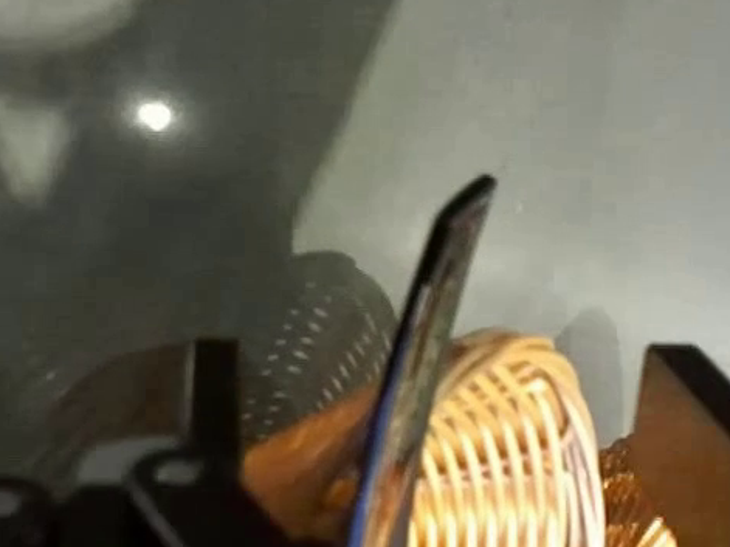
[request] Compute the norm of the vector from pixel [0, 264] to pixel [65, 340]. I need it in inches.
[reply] Looks like 0.8 in.
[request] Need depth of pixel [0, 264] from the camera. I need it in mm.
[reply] I'd estimate 174 mm.
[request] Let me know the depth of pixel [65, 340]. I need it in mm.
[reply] 190 mm or so.
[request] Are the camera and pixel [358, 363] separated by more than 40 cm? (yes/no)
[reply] no
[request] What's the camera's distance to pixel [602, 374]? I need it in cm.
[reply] 44.8 cm, roughly.
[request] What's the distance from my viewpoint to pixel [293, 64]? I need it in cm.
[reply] Roughly 23.4 cm.
